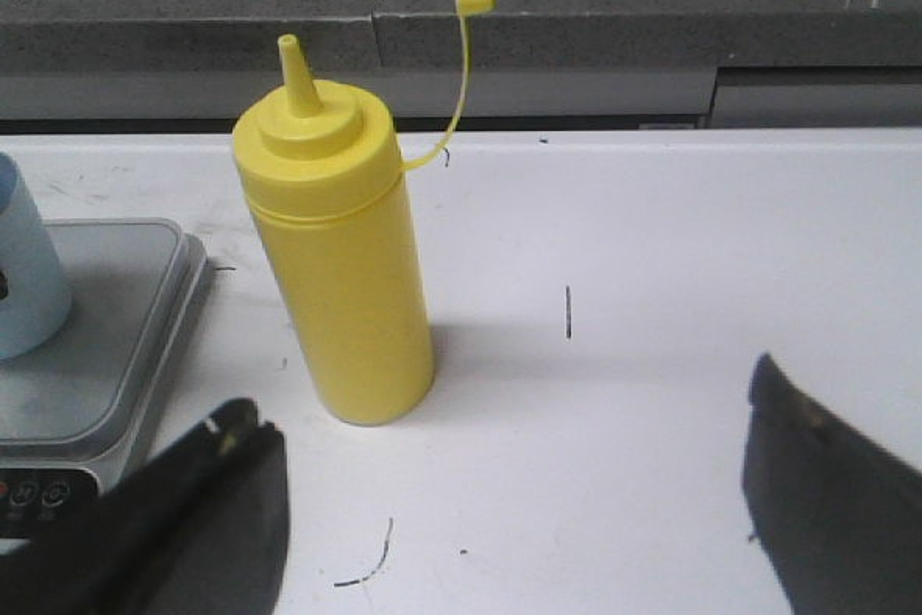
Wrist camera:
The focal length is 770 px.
Q1. Hey, can you tell whether the bottle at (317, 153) is left or right of the gripper in this picture?
A1. Left

Q2. Would moving the gripper to the right take it away from the scale at (81, 397)?
A2. Yes

Q3. Up or down in the image: which way must the bottle move to reach the scale at (81, 397)?
A3. Down

